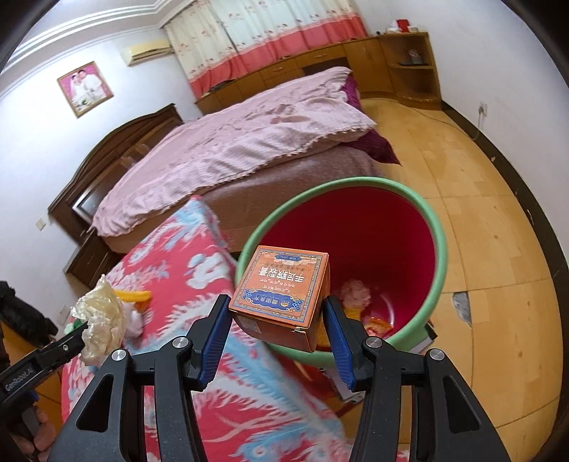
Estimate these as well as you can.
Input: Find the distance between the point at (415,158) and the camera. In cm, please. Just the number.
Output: 108.2
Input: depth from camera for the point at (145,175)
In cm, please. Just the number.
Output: 139.9
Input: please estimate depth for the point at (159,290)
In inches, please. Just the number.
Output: 11.5
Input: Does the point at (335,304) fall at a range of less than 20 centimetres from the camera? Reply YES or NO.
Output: YES
